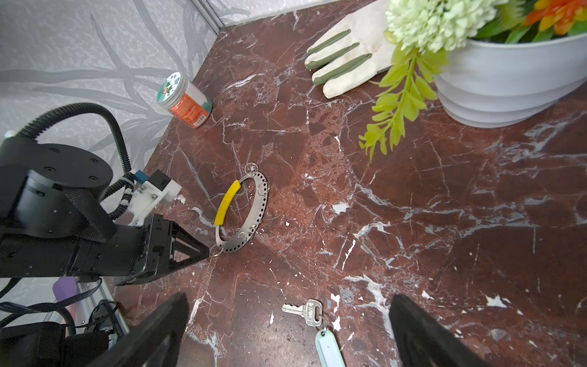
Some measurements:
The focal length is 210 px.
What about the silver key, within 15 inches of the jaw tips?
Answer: Yep
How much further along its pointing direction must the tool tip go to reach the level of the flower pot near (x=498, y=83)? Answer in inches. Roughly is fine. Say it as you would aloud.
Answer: Four inches
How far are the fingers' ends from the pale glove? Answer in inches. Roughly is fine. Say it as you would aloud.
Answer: Fourteen inches
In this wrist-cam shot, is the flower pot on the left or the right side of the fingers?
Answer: Right
